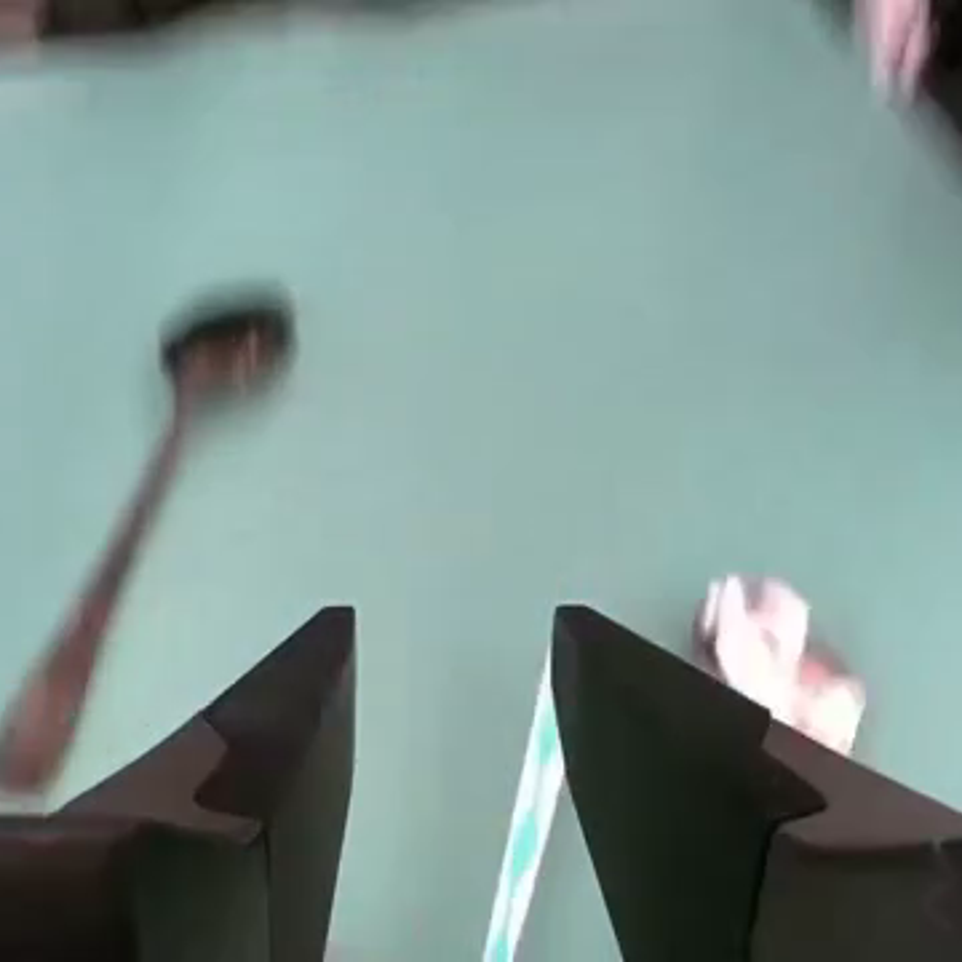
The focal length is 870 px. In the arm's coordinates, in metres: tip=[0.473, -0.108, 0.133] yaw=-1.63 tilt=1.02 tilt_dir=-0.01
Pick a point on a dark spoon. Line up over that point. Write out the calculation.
Dark spoon: at (231, 346)
Spot straight below the gripper: (455, 900)
Error right in the image ≈ -0.071 m
Error up in the image ≈ 0.183 m
Image right, in the arm's axes = (cos(yaw), sin(yaw)) = (cos(-1.63), sin(-1.63)) = (-0.059, -0.998)
Image up, in the arm's axes = (-sin(yaw), cos(yaw)) = (0.998, -0.059)
Move = error right * image right + error up * image up = -0.071 * (-0.059, -0.998) + 0.183 * (0.998, -0.059) = (0.187, 0.060) m
Goal = tip + move = (0.473, -0.108) + (0.187, 0.060) = (0.660, -0.048) m
Distance to move = sqrt(0.187^2 + 0.060^2) = 0.196 m
Lined up already (within 0.02 m)? 0.196 >= 0.02, so no
